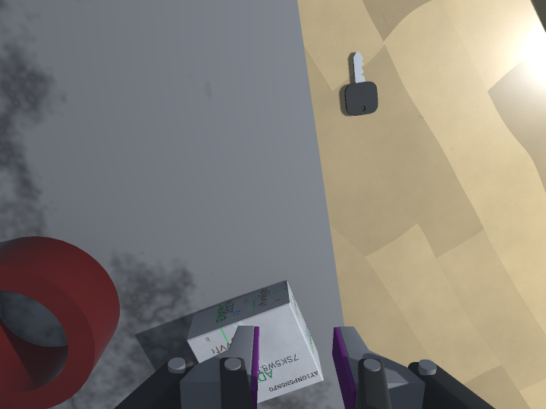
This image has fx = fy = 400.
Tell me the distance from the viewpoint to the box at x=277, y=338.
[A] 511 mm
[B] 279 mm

[B]

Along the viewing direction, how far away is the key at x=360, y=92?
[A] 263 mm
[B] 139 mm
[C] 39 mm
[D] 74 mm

[A]

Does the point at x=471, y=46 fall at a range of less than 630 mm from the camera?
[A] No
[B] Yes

[B]

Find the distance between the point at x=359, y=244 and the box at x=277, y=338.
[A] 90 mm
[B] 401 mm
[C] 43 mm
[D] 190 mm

[A]

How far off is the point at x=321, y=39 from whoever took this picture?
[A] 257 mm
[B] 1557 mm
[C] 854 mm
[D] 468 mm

[A]

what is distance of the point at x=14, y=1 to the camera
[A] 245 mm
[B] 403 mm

[A]

